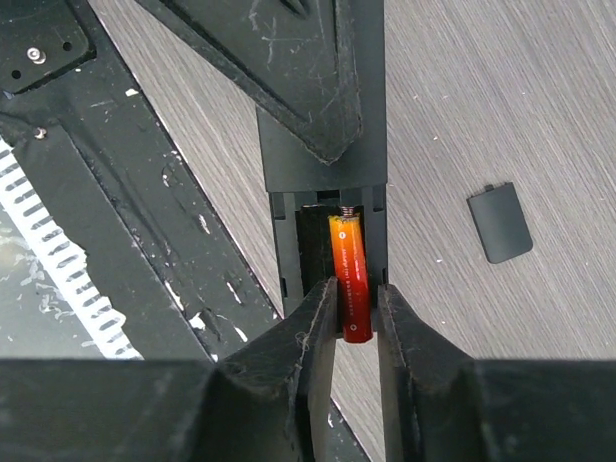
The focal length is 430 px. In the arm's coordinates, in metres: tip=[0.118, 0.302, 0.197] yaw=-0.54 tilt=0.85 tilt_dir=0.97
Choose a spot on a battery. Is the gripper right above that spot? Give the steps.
Battery: at (345, 224)
Spot straight below the gripper: (355, 290)
Gap right in the image ≈ -0.004 m
Gap up in the image ≈ 0.022 m
Image right, in the arm's axes = (cos(yaw), sin(yaw)) = (cos(-0.54), sin(-0.54)) = (0.858, -0.514)
Image up, in the arm's axes = (-sin(yaw), cos(yaw)) = (0.514, 0.858)
Move = gap right · image right + gap up · image up = -0.004 · (0.858, -0.514) + 0.022 · (0.514, 0.858) = (0.008, 0.021) m
Target = tip + move = (0.118, 0.302) + (0.008, 0.021) = (0.126, 0.323) m
Distance to move = √(0.008² + 0.021²) = 0.022 m
Lined up (within 0.02 m)? 0.022 ≥ 0.02, so no
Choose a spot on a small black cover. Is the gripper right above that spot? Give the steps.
Small black cover: at (495, 205)
Spot straight below the gripper: (355, 290)
Gap right in the image ≈ 0.115 m
Gap up in the image ≈ 0.039 m
Image right, in the arm's axes = (cos(yaw), sin(yaw)) = (cos(-0.54), sin(-0.54)) = (0.858, -0.514)
Image up, in the arm's axes = (-sin(yaw), cos(yaw)) = (0.514, 0.858)
Move = gap right · image right + gap up · image up = 0.115 · (0.858, -0.514) + 0.039 · (0.514, 0.858) = (0.119, -0.026) m
Target = tip + move = (0.118, 0.302) + (0.119, -0.026) = (0.237, 0.276) m
Distance to move = √(0.119² + (-0.026)²) = 0.122 m
Lined up (within 0.02 m)? 0.122 ≥ 0.02, so no
